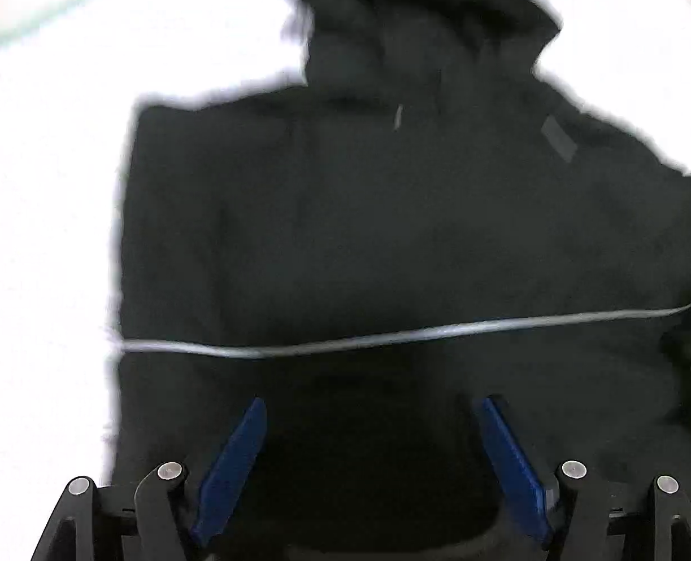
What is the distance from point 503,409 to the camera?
9.6cm

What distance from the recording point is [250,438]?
9.8 cm

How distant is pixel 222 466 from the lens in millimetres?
78

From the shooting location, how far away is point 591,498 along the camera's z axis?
2.12 inches

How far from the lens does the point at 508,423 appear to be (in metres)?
0.09

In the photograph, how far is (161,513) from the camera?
0.06 m

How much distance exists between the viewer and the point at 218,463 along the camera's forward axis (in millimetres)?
77

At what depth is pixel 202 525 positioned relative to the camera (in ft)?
0.19
